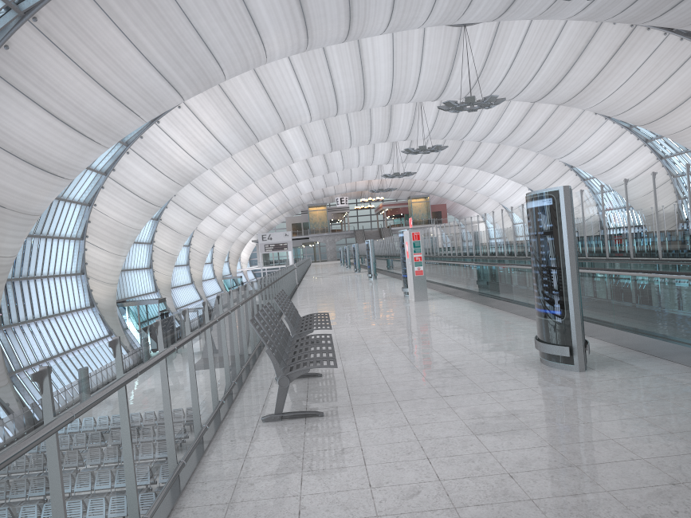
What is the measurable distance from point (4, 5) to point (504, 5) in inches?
810

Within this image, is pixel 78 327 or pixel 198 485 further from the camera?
pixel 78 327

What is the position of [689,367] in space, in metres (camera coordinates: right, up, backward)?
(3.34, -1.05, -6.80)

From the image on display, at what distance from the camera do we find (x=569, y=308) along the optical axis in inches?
280

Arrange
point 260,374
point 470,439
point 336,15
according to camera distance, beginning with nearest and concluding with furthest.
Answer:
point 470,439
point 260,374
point 336,15

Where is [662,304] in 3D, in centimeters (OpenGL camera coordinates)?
(339, -49, -750)

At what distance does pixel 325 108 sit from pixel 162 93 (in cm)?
1957

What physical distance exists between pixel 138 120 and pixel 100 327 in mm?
19765

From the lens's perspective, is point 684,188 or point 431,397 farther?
point 684,188

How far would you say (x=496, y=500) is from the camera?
12.5 feet

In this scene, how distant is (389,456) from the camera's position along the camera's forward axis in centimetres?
481

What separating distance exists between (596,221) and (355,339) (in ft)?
16.7

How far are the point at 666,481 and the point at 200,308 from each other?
159 inches

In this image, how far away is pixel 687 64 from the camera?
145 feet

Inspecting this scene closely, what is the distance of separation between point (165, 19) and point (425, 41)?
20.8m

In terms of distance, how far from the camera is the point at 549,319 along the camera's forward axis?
7.40 metres

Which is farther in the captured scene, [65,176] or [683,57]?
[683,57]

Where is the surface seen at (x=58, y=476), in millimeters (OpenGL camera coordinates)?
(-1081, -819, -2699)

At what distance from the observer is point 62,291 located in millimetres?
42780

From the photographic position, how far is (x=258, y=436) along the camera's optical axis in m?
5.68

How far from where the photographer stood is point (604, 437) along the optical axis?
4.77m

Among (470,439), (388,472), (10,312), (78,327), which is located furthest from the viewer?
(78,327)

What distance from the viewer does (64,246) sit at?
4280 centimetres
